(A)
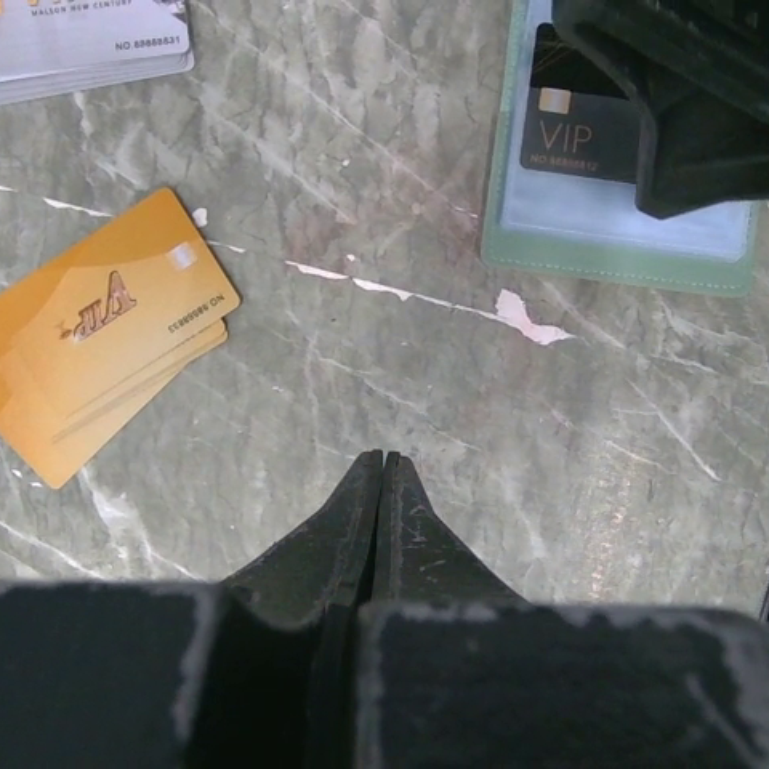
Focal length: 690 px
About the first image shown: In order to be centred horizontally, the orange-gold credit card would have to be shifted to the right.
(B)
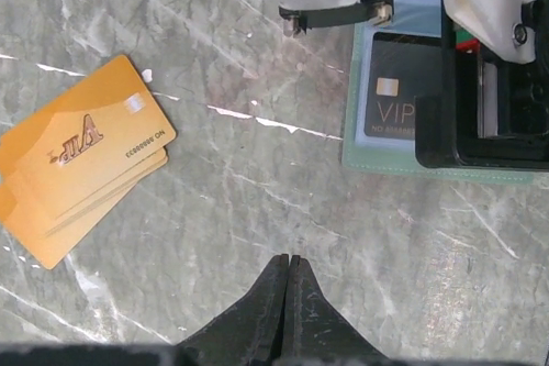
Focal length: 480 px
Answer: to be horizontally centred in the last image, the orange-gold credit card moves right.
